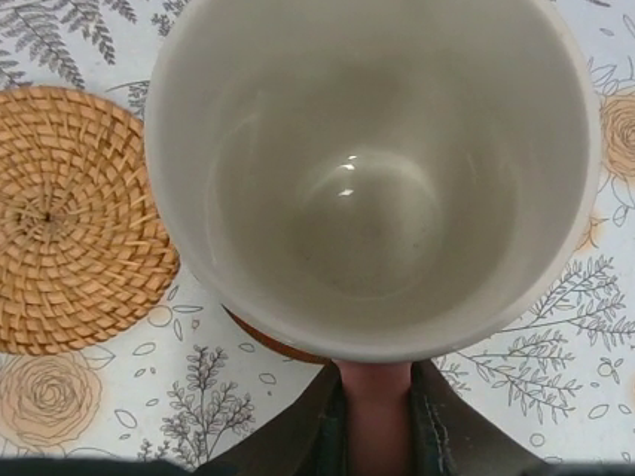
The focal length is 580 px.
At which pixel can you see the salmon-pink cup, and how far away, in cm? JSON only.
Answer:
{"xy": [371, 137], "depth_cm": 14.7}

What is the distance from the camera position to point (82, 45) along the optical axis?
0.261 metres

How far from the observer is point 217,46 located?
113 millimetres

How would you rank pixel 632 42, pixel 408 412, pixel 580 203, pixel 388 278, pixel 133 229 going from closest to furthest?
pixel 580 203 < pixel 408 412 < pixel 388 278 < pixel 133 229 < pixel 632 42

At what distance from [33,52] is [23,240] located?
79 mm

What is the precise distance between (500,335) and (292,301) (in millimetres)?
153

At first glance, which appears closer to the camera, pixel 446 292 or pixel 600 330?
pixel 446 292

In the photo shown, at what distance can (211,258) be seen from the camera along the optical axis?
109 millimetres

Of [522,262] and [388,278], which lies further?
[388,278]

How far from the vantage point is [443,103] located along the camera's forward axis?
0.130 m

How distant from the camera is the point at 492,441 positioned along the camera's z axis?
84mm

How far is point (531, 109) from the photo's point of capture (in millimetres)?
108

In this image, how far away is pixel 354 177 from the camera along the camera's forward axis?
151mm

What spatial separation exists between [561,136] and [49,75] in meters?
0.223

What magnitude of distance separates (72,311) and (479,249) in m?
0.171

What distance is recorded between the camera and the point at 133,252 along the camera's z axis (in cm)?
23.9

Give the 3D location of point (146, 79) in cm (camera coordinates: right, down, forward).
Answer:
(-7.1, -6.6, 25.9)

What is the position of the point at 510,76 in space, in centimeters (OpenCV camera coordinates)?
(3.7, -3.1, 11.1)
